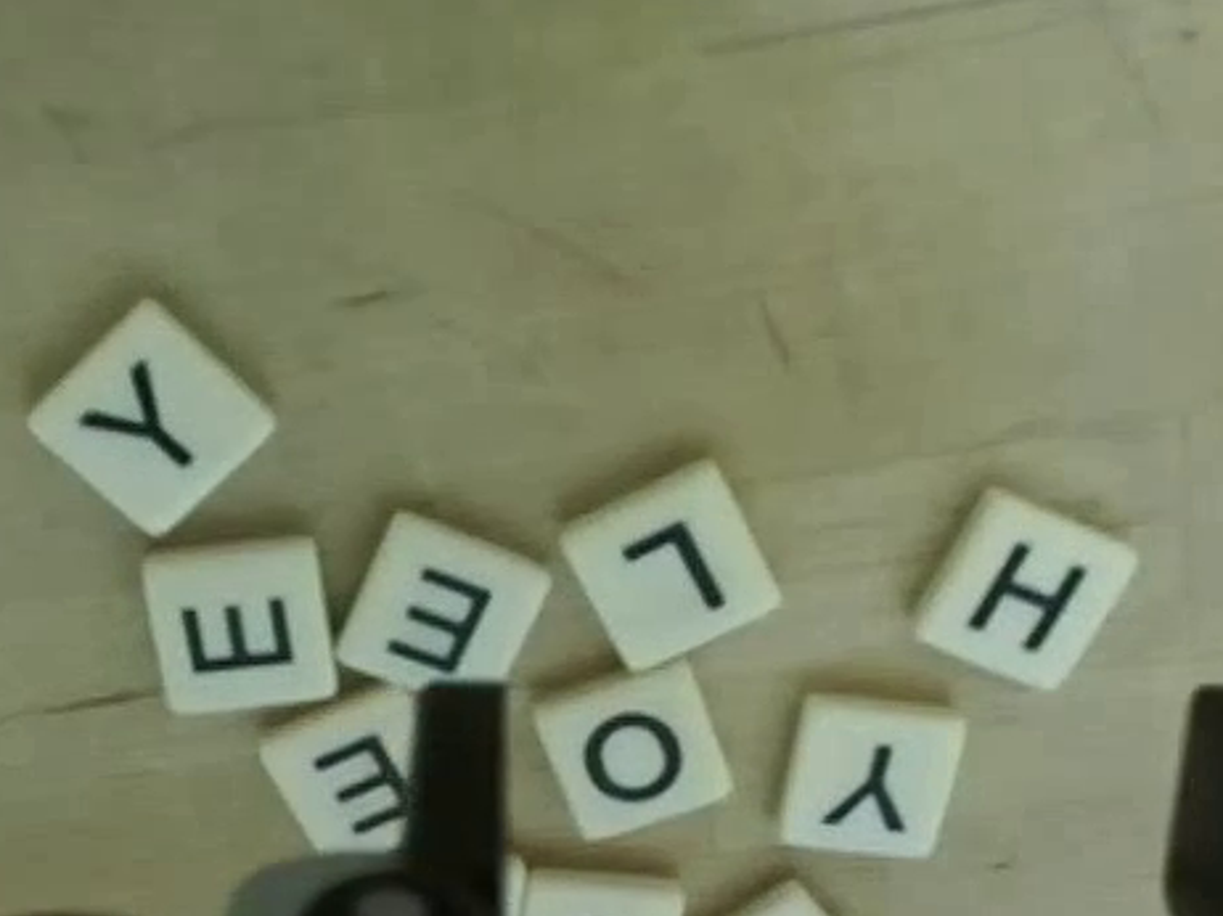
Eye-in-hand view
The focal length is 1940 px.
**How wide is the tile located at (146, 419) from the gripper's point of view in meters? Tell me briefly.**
To fit around the tile located at (146, 419), the fingers should spread 0.019 m.

